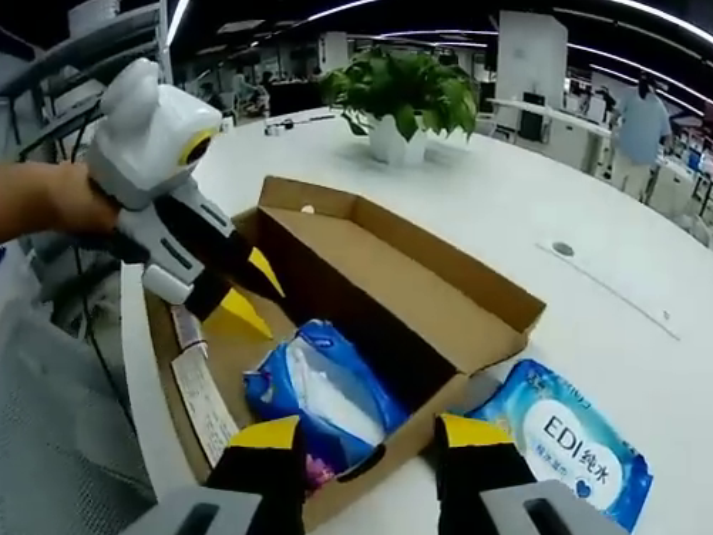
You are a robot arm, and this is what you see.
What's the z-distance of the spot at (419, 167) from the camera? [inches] 26.6
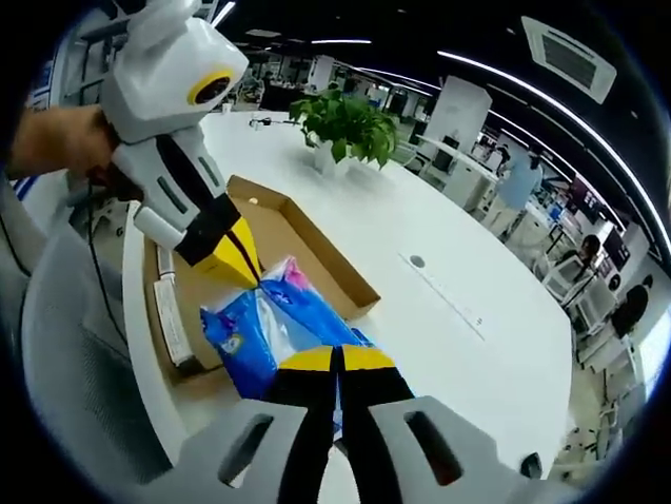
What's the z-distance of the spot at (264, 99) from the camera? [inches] 98.1
